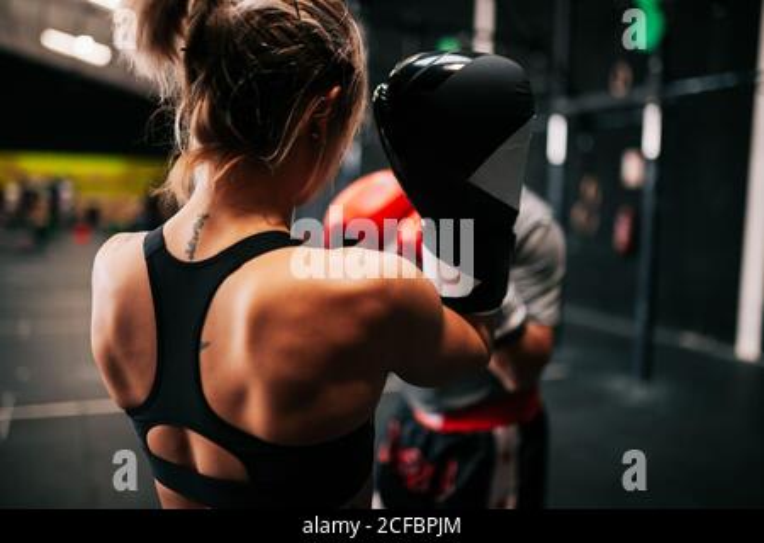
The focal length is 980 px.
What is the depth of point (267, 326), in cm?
109.8
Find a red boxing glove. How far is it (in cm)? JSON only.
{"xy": [372, 218], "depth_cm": 162.5}
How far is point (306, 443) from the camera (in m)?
1.139
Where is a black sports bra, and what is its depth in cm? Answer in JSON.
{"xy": [192, 409], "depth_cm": 115.7}
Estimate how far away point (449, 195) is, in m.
1.189
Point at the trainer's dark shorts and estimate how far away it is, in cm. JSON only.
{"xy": [462, 465], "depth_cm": 183.5}
